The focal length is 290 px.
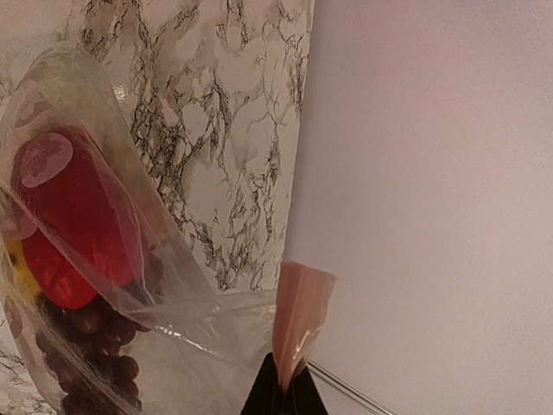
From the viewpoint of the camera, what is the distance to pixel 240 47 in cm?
35.1

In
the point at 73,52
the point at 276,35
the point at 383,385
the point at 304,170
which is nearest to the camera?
the point at 73,52

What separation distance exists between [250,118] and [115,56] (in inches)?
9.25

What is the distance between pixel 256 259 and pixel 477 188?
1.540 ft

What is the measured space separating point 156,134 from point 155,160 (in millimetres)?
33

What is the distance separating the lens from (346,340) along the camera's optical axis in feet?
2.552

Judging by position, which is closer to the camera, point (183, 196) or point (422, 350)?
point (183, 196)

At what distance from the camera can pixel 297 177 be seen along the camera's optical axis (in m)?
0.633

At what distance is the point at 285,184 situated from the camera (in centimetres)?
60.3

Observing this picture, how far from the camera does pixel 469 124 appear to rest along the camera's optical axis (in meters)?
0.370

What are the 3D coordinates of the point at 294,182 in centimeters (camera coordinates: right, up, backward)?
(2.7, 6.8, -64.5)

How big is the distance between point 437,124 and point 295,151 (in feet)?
0.926

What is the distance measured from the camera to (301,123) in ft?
1.849

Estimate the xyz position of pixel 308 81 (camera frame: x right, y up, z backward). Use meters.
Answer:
(0.050, 0.247, -0.509)

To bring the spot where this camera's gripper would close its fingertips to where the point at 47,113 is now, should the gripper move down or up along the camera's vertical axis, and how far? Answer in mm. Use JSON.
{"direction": "up", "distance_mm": 119}

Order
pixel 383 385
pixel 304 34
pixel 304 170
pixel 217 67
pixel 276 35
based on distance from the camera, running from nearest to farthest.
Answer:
pixel 217 67, pixel 276 35, pixel 304 34, pixel 304 170, pixel 383 385

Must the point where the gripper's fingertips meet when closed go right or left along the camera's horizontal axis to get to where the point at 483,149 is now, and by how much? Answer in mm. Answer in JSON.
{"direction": "right", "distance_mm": 312}

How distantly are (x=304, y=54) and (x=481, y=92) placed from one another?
0.302 meters

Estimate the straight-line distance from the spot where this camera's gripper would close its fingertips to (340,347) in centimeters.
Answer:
82.0

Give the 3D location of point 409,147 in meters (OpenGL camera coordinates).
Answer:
(0.214, 0.111, -0.452)

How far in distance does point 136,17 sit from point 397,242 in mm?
556

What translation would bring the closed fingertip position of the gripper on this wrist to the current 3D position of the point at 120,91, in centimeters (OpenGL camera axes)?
(-17.0, 18.1, -16.2)

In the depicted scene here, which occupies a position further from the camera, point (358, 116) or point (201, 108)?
point (358, 116)

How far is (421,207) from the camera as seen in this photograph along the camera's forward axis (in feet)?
1.587

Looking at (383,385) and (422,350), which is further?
(383,385)

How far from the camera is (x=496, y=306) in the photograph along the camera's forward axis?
0.449 meters

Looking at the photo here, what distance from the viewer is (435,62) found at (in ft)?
1.183
